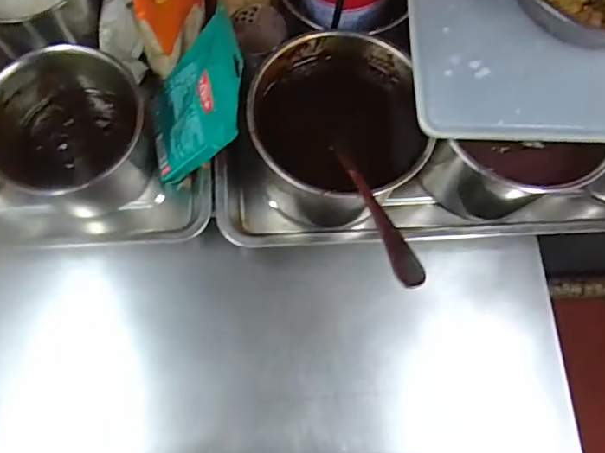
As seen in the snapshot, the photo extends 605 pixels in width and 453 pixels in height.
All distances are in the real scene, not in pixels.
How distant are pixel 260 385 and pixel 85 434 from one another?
0.19 metres

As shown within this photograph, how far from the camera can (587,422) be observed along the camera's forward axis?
1.64m

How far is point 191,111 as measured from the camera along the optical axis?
0.51m

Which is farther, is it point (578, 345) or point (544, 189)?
point (578, 345)

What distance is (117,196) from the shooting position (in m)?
0.56

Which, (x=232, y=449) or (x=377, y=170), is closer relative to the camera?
(x=232, y=449)

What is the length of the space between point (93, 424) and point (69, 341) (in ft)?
0.30

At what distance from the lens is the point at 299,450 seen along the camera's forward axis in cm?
51.3

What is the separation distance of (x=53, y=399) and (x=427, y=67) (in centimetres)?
50.7

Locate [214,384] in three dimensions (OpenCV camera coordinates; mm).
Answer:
(-94, 167, 536)

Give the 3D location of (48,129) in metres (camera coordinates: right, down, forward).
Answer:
(-0.278, -0.107, 0.549)

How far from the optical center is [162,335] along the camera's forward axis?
0.55 metres

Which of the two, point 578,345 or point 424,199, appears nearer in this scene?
point 424,199

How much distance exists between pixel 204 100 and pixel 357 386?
0.33 metres

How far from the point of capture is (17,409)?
52.0cm

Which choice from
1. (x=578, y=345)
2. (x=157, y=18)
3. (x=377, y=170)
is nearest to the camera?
(x=157, y=18)

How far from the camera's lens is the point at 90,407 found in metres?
0.53

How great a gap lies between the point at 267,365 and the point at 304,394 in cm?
4.9

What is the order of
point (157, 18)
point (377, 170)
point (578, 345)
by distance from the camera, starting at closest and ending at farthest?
1. point (157, 18)
2. point (377, 170)
3. point (578, 345)

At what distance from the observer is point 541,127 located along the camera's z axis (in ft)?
1.56

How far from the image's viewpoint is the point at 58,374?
1.754ft

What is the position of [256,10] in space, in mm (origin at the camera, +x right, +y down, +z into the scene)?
(-47, -220, 520)

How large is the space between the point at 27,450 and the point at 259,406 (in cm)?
24.1
